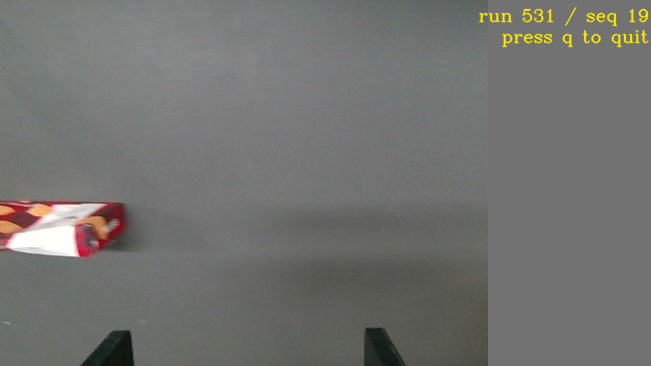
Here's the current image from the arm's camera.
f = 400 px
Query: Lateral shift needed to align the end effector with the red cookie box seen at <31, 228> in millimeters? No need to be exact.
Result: Left by 288 mm
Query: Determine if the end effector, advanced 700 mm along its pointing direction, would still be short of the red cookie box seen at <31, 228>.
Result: Nope
